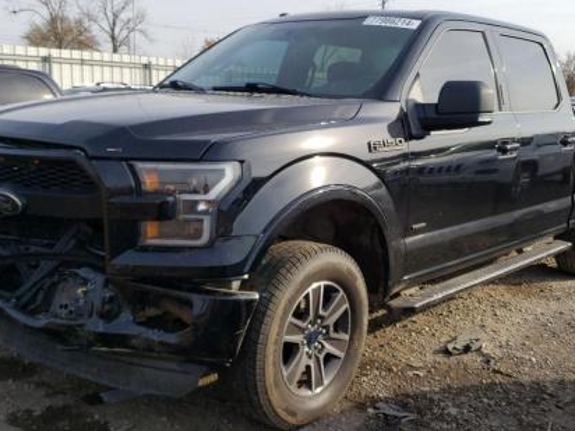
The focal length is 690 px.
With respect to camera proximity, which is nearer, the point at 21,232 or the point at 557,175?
the point at 21,232

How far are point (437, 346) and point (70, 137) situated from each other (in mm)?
2570

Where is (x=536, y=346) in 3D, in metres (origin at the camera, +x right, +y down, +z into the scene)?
(1.57, 0.83, 4.31)

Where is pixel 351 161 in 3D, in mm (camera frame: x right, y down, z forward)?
(293, -250, 3196)

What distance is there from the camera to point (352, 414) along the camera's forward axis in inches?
131

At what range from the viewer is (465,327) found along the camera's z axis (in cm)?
462

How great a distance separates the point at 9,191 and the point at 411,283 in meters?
2.04

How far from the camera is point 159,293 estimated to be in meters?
2.65

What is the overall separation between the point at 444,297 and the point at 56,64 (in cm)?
2579

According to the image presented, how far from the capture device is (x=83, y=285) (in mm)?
2744

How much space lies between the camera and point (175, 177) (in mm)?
2645

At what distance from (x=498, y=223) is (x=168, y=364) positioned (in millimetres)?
2455

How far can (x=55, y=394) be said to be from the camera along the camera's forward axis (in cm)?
344

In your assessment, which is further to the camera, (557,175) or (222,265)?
(557,175)

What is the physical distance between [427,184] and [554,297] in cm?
238

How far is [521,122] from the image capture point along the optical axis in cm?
446

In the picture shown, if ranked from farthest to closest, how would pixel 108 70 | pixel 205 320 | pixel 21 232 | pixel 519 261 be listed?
pixel 108 70, pixel 519 261, pixel 21 232, pixel 205 320

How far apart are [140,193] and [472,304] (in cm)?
322

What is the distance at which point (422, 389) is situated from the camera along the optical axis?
362 cm

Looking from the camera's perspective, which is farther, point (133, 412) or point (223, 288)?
point (133, 412)

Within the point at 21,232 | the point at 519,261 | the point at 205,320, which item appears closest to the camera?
the point at 205,320

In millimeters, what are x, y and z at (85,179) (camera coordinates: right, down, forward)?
(-782, -140, 2729)

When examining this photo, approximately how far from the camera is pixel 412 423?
3.26 m
